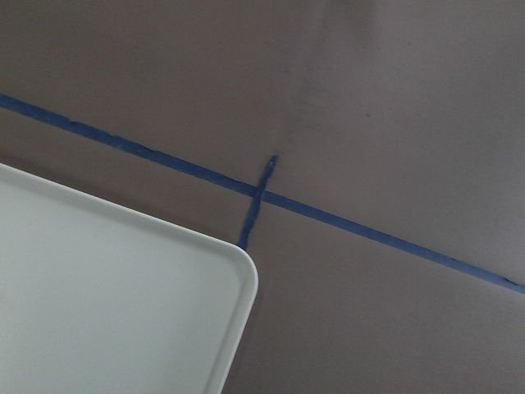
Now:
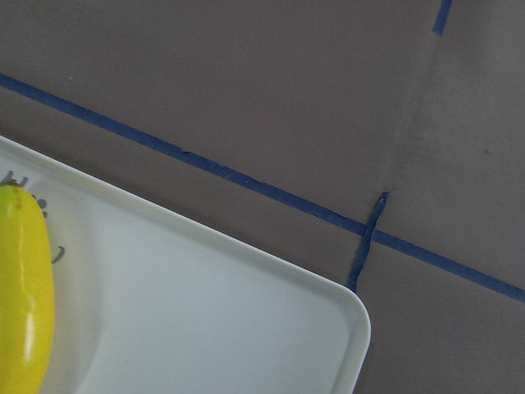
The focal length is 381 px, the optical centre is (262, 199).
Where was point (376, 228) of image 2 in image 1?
[266, 189]
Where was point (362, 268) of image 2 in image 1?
[253, 226]
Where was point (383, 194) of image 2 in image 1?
[273, 157]
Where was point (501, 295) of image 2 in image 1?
[373, 241]
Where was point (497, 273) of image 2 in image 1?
[371, 223]
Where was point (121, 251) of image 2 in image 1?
[13, 225]
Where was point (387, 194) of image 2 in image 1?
[276, 157]
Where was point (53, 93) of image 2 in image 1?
out of view
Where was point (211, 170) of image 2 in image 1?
[102, 139]
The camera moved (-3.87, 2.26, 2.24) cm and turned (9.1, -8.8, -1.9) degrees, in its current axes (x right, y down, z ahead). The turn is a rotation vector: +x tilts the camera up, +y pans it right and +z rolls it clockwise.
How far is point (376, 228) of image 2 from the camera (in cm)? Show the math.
Same point in image 1: (266, 189)
Lens distortion: small
Without the rotation = (266, 189) rotated by (-9.1, 8.8, 1.9) degrees = (325, 251)
Shift in x = 325 - 376 = -51 px
Pixels from centre = 325 - 262 = 63 px
Depth = (focal length * move right - pixels from centre * move ahead) / shift = (381 * (-3.87) - 63 * 2.24) / (-51) = (-1474.47 - 141.12) / (-51) = -1615.59 / (-51) = 31.7 cm
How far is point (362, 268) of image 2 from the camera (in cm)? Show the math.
Same point in image 1: (253, 226)
Lens distortion: small
Without the rotation = (253, 226) rotated by (-9.1, 8.8, 1.9) degrees = (310, 289)
Shift in x = 310 - 362 = -52 px
Pixels from centre = 310 - 262 = 48 px
Depth = (focal length * move right - pixels from centre * move ahead) / shift = (381 * (-3.87) - 48 * 2.24) / (-52) = (-1474.47 - 107.52) / (-52) = -1581.99 / (-52) = 30.4 cm
